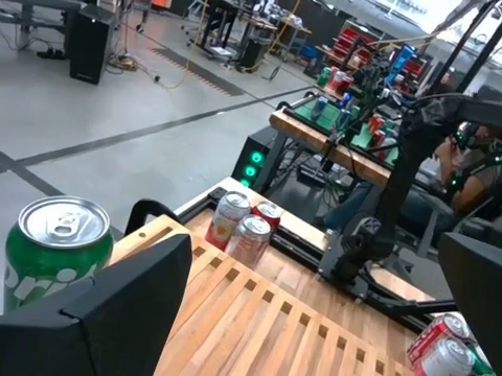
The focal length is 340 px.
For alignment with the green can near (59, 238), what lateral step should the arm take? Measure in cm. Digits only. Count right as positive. -16.2
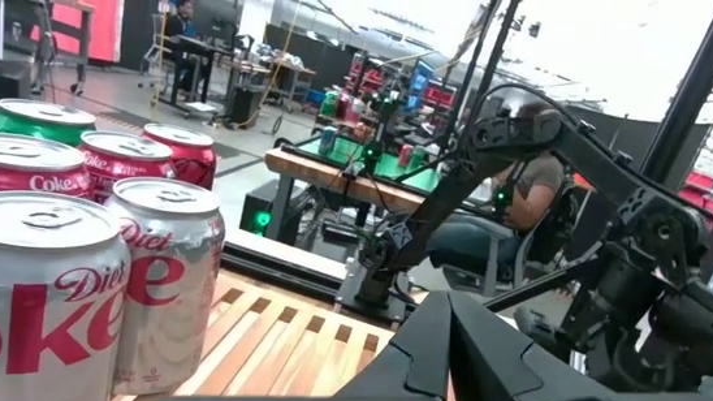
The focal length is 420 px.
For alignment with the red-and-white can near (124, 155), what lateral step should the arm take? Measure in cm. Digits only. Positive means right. -20.0
